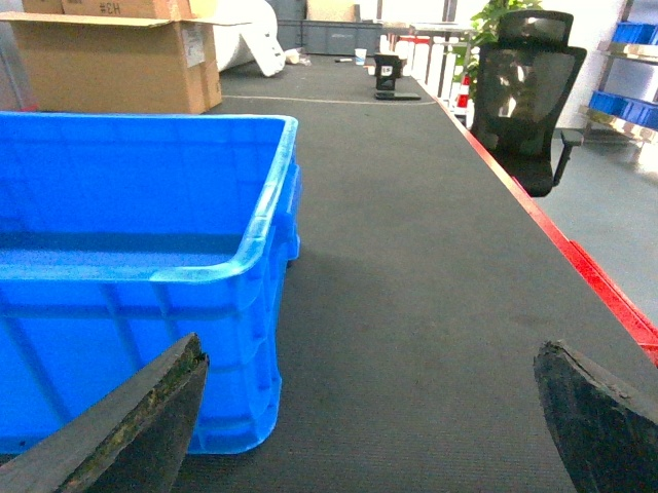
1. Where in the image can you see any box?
(123,340)
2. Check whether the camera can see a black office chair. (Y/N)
Y.
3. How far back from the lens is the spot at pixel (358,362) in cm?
Estimated at 38.6 cm.
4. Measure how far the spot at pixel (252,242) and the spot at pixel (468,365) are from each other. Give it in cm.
approx 25.5 cm
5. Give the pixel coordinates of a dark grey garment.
I don't see any dark grey garment in this image.
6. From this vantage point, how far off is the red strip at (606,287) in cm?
The depth is 51.9 cm.
